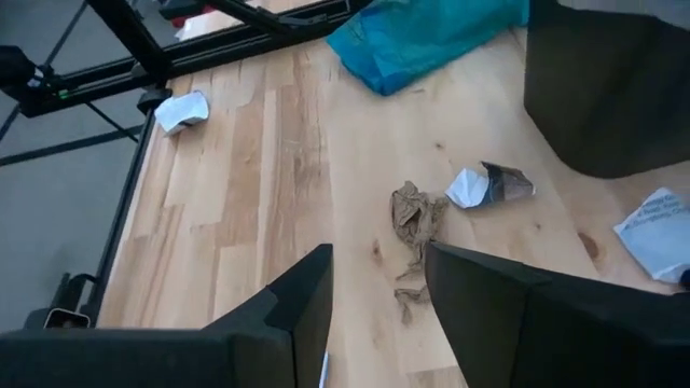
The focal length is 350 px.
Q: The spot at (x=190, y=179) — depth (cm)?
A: 46.3cm
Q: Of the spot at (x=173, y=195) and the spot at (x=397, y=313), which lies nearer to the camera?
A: the spot at (x=397, y=313)
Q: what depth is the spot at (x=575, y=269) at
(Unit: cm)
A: 29.8cm
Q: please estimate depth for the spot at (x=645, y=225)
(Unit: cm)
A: 29.1cm
